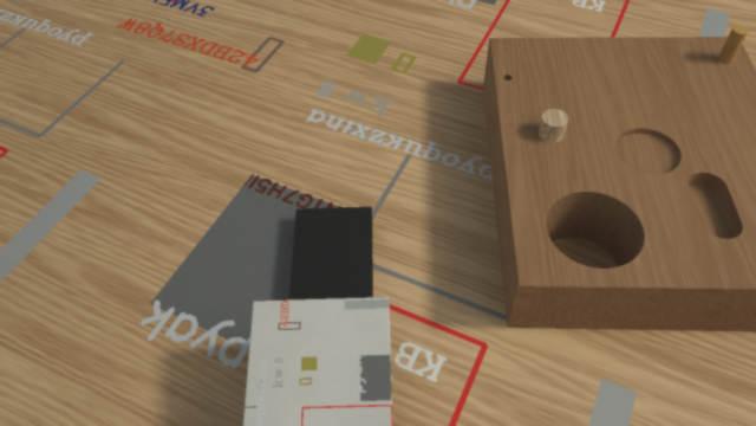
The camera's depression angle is 52 deg.
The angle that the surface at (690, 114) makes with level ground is 0 deg.
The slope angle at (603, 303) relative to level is 90 deg.
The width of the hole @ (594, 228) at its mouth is 2 inches.
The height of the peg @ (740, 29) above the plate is 1 inch.
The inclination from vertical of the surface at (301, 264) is 90 deg.
